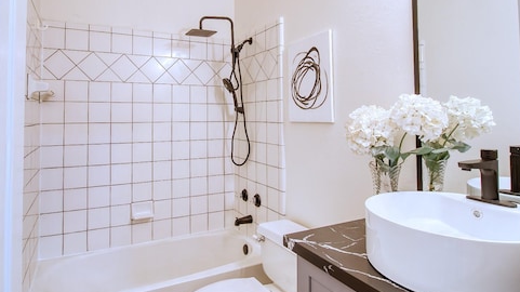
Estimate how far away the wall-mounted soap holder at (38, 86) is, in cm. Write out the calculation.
Edge pixels: (30, 74), (30, 100)
True span ~ 14.2 cm
Span in the image = 100 - 74 = 26 px
Focal length ~ 290 px
Depth = focal length * true span / span in the image = 290 * 14.2 / 26 = 158.4 cm
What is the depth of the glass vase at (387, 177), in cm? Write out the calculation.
Edge pixels: (377, 160), (377, 194)
True span ~ 12.4 cm
Span in the image = 194 - 160 = 34 px
Depth = focal length * true span / span in the image = 290 * 12.4 / 34 = 105.8 cm
